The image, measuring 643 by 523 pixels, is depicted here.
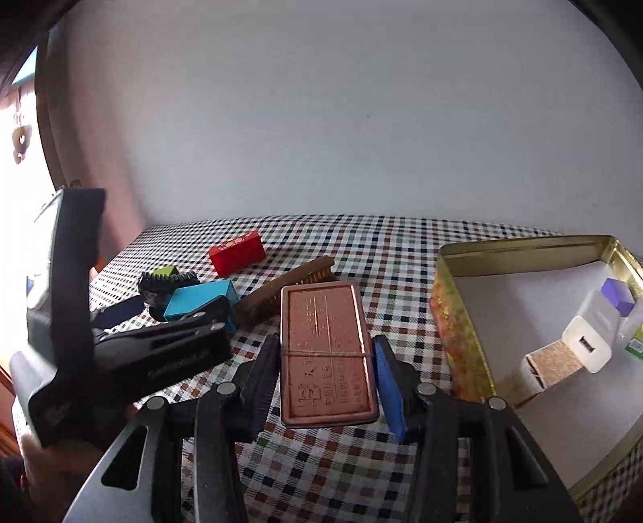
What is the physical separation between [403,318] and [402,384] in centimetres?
13.1

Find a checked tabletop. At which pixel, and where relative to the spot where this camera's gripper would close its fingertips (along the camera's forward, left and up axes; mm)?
(362, 250), offset (154, -46, 68)

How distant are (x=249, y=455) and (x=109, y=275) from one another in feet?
1.522

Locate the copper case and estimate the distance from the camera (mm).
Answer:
(326, 350), 112 mm

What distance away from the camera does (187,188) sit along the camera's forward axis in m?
0.399

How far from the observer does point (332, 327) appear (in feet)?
0.394

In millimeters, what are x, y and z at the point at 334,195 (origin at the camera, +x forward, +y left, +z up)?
(334, -19, 114)

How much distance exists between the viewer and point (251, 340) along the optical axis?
20.8cm

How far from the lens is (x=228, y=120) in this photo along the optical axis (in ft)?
0.958

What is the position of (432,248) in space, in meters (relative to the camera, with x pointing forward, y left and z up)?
(0.266, -0.129, 0.033)

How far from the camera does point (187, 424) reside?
0.062m

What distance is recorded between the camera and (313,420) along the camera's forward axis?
0.091 m

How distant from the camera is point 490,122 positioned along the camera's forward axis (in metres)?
0.195

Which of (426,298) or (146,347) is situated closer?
(146,347)

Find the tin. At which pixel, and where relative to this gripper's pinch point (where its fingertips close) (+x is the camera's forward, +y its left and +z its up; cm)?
(454, 322), offset (2.1, -9.0, 0.6)

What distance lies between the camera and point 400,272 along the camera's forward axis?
247mm

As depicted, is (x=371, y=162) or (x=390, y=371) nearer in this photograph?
(x=390, y=371)

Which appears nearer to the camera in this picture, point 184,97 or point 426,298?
point 426,298

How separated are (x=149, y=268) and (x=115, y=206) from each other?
0.387 meters

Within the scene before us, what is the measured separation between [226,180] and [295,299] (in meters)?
0.322
